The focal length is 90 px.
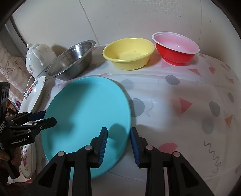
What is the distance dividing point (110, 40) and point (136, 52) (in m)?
0.14

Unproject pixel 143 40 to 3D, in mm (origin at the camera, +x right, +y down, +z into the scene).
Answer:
(62, -157, 183)

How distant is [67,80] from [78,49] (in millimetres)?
121

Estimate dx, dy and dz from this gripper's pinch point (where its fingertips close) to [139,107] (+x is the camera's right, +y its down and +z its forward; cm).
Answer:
(3.2, -3.2, 1.4)

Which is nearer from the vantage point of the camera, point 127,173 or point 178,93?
point 127,173

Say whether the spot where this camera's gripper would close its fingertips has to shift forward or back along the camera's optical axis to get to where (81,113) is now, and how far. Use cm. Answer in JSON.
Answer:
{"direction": "forward", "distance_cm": 3.4}

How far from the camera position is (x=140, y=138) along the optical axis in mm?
95

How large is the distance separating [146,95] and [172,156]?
0.352 ft

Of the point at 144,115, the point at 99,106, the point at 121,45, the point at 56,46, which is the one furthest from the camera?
the point at 56,46

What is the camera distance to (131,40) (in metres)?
0.20

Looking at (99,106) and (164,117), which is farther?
(99,106)

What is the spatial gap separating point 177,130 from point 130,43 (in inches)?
8.90

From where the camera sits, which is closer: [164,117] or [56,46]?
[164,117]

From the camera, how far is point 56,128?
0.16 meters

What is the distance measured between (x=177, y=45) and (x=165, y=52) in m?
0.08

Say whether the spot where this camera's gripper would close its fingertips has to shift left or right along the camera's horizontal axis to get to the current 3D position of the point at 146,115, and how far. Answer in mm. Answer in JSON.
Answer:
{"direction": "right", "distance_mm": 41}

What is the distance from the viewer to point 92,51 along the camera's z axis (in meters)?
0.28

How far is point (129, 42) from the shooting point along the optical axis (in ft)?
0.67

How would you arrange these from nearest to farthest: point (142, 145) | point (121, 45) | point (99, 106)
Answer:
point (142, 145), point (99, 106), point (121, 45)

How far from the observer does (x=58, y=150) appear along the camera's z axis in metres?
0.13

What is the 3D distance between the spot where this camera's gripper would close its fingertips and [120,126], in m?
0.005

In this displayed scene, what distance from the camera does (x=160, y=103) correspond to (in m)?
0.14

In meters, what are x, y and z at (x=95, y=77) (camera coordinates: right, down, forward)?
(-0.049, -0.058, 0.185)

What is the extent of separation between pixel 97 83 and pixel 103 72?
4.0 cm

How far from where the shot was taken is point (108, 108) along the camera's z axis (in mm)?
152

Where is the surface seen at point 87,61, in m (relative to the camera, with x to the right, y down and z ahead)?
(-0.082, -0.111, 0.212)

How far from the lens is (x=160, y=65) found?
18.0 cm
